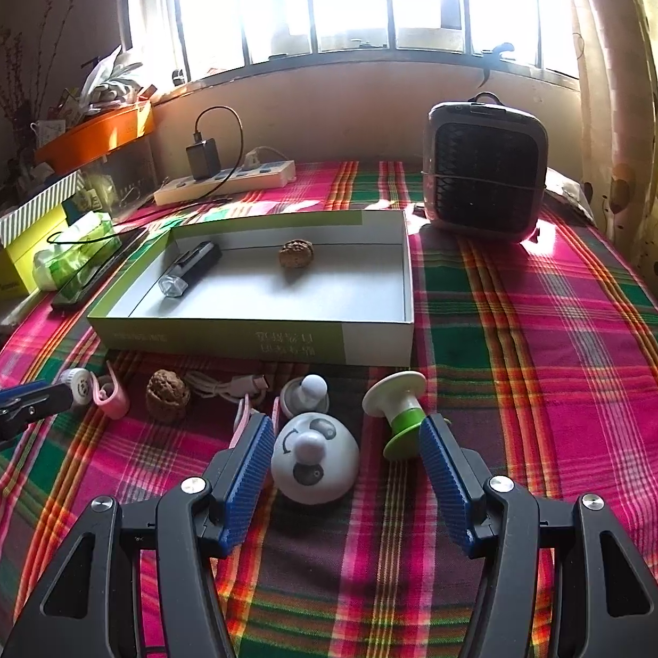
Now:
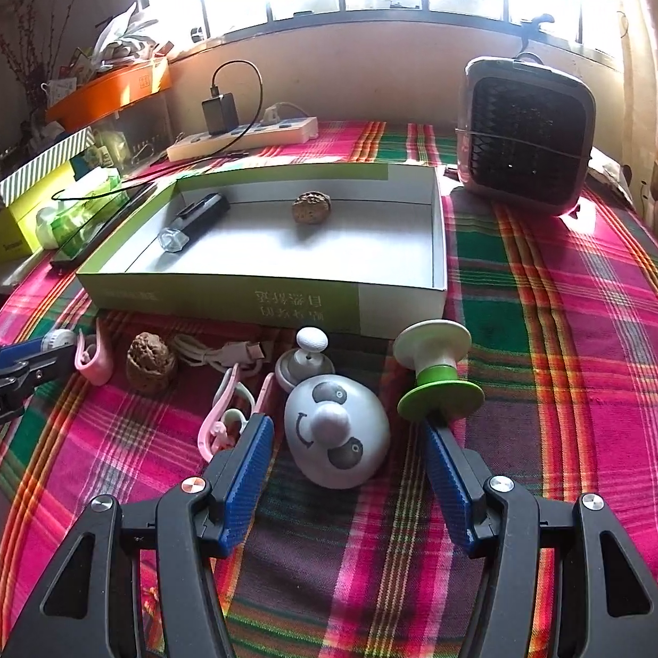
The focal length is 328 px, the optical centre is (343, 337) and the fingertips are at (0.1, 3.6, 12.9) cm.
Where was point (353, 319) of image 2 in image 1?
[339, 352]
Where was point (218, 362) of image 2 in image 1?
[227, 393]
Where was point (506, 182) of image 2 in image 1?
[468, 217]
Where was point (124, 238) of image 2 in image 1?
[127, 285]
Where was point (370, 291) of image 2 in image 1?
[352, 328]
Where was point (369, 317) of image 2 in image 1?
[352, 349]
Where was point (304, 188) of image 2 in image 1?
[289, 235]
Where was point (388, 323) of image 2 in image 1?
[369, 353]
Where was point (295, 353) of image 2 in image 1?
[296, 389]
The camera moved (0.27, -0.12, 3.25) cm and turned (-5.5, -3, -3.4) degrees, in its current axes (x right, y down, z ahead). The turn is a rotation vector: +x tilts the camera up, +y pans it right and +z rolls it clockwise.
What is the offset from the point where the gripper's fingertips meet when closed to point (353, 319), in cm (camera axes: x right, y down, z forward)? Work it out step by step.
In image 1: (339, 352)
Lens distortion: small
With the camera's turn undone = (339, 352) rotated by (5.5, 3, 3.4) degrees = (356, 321)
Parallax in x = 356 − 353 = 3 px, too small to triangulate
Depth by eye ≈ 15.2 cm
Right of the camera = (x − centre x) × depth ÷ focal length = (353 − 343) × 15.2 ÷ 328 = 0.5 cm
Down from the camera = (y − centre y) × depth ÷ focal length = (319 − 337) × 15.2 ÷ 328 = -0.8 cm
Offset = (right, down, depth) − fingertips = (0.5, -0.8, 15.2) − (0.1, 3.6, 12.9) = (0.4, -4.4, 2.3) cm
Between the fingers? no
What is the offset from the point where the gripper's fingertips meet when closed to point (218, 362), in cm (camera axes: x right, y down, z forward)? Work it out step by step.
In image 1: (227, 393)
Lens distortion: small
With the camera's turn undone = (227, 393) rotated by (5.5, 3, 3.4) degrees = (245, 354)
Parallax in x = 245 − 218 = 27 px
Pixels from centre = 245 − 343 = -98 px
Depth = (focal length × move right − pixels from centre × move ahead) ÷ parallax = (328 × 0.27 − (-98) × 3.25) ÷ 27 = (88.56 − (-318.5)) ÷ 27 = 407.06 ÷ 27 = 15.1 cm
Right of the camera ≈ -6.1 cm
Down from the camera ≈ 1.2 cm
Offset = (right, down, depth) − fingertips = (-6.1, 1.2, 15.1) − (0.1, 3.6, 12.9) = (-6.2, -2.4, 2.2) cm
Between the fingers? no
